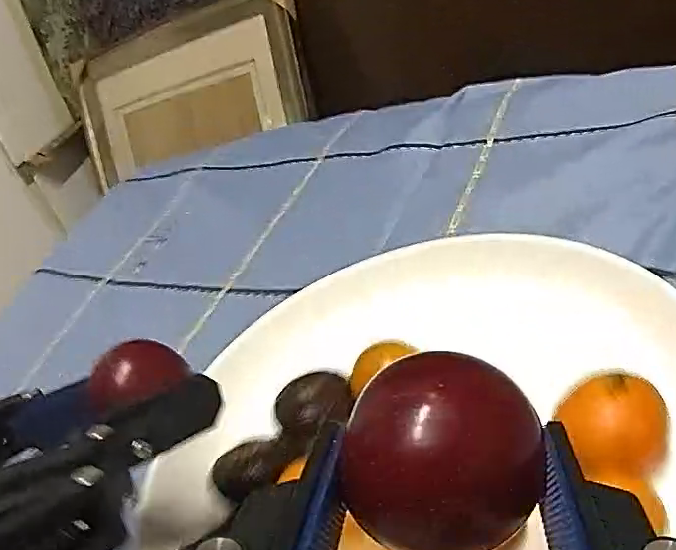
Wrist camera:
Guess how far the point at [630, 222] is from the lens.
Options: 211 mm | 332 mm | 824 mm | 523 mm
332 mm
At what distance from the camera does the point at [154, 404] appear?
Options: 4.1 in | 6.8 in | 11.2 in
6.8 in
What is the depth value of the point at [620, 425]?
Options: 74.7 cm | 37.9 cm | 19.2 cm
19.2 cm
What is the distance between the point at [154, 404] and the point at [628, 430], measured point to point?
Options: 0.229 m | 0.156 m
0.156 m
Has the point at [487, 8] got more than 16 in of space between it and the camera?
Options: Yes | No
Yes
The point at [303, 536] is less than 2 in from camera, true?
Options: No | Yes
No
